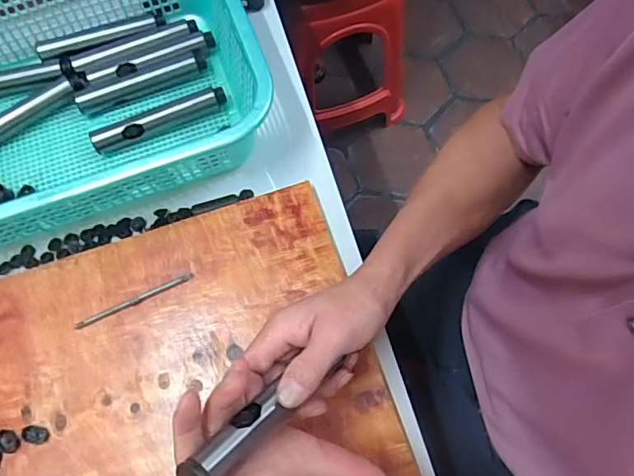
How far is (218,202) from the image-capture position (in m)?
0.527

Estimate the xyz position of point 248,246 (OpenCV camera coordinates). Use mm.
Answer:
(-68, 9, 492)

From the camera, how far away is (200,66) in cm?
57.7

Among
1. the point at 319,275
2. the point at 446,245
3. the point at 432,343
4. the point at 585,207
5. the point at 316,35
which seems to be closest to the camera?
the point at 585,207

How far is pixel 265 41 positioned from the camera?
0.606 metres

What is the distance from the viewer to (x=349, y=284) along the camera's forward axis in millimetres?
384

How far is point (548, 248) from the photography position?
0.339 meters

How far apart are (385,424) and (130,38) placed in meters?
0.512

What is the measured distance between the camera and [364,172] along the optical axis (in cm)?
127.9

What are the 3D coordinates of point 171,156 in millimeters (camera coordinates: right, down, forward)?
(-130, -73, 445)

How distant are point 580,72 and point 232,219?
32.7 cm

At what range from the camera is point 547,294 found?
1.138 ft

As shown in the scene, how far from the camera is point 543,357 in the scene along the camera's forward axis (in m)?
0.353

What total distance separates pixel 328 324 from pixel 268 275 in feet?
0.486

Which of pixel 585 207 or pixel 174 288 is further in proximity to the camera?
pixel 174 288

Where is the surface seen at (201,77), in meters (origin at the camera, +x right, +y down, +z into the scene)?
(-0.135, -0.187, 0.580)

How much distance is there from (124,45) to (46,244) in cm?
24.7

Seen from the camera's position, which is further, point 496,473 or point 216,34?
point 216,34

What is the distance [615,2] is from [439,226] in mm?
198

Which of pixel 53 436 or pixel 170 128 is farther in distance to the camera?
pixel 170 128

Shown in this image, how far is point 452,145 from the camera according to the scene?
1.499 feet

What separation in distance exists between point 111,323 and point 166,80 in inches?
11.10

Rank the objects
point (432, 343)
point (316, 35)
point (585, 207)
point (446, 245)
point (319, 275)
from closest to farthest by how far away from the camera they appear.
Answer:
point (585, 207)
point (446, 245)
point (319, 275)
point (432, 343)
point (316, 35)
